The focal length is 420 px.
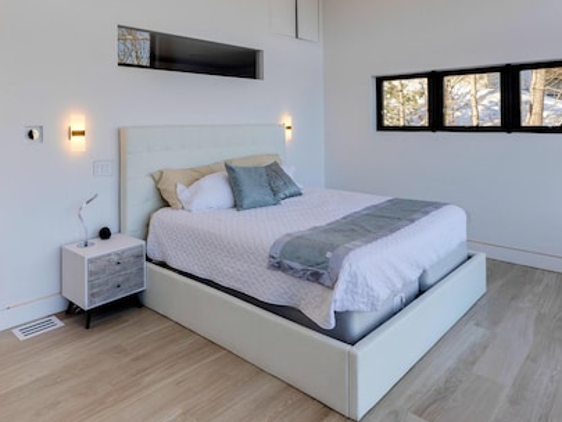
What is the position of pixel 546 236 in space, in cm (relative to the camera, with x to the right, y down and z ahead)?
(256, 23, 441)

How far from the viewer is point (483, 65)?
4.52 m

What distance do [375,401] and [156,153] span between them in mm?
2561

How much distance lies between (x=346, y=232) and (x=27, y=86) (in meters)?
2.44

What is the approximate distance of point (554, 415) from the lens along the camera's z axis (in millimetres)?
2260

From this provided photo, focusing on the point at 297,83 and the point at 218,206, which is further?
the point at 297,83

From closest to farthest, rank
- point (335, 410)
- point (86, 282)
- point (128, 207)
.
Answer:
1. point (335, 410)
2. point (86, 282)
3. point (128, 207)

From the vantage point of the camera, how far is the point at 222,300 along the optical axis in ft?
9.02

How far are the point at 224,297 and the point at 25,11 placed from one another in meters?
2.42

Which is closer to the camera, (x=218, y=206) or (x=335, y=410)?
(x=335, y=410)

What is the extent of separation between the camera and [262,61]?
477cm

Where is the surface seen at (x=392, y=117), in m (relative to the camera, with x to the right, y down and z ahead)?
(1.35, -1.17, 5.33)

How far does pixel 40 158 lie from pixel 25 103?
1.35 ft

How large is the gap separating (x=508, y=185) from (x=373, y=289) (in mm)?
2941

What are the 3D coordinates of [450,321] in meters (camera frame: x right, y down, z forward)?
(1.16, 0.75, 3.11)

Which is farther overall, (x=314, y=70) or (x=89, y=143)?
(x=314, y=70)

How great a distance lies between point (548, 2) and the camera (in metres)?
4.05

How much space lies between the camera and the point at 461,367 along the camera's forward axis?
2.66 metres

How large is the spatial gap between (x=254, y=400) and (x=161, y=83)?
9.02 feet

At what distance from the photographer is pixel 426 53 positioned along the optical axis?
15.9ft

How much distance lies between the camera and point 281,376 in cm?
247

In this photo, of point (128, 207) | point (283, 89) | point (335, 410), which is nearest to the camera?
point (335, 410)

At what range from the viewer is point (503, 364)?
2.72 m
